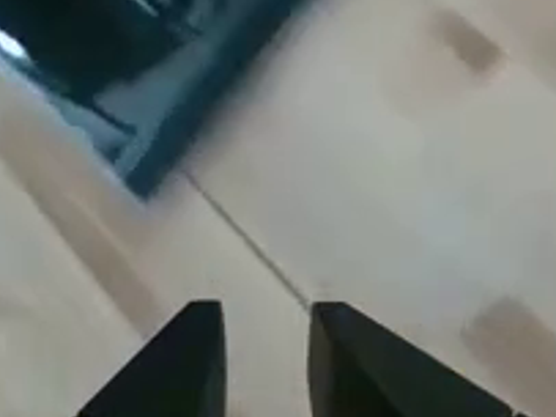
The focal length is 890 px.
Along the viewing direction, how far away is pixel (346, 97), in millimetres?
About 255 mm.

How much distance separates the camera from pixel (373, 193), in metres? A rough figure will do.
About 0.25 m.

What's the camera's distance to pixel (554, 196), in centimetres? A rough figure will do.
About 23 cm.

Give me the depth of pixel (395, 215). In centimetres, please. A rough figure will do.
About 25 cm.

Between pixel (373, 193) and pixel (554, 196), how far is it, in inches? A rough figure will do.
About 2 in.

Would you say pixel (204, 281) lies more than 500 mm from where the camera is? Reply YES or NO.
NO.

